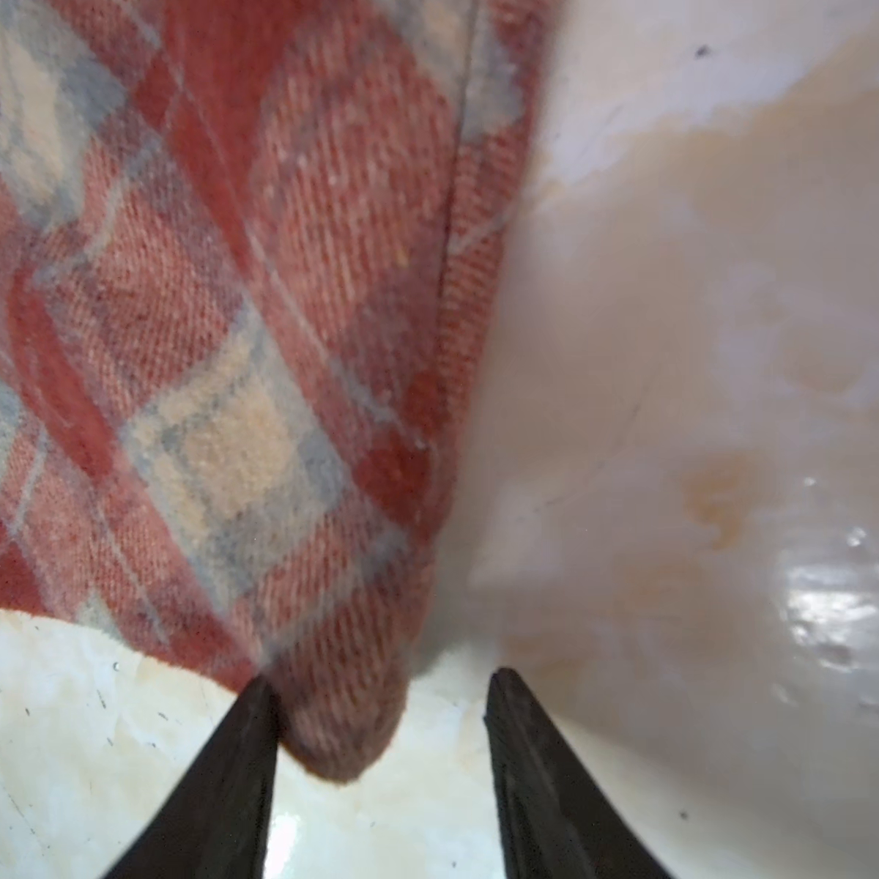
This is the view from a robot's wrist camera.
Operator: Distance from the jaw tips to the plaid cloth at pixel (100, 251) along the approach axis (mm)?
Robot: 54 millimeters
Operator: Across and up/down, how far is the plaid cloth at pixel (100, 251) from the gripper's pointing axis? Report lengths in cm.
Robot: 6.2 centimeters left / 6.9 centimeters up
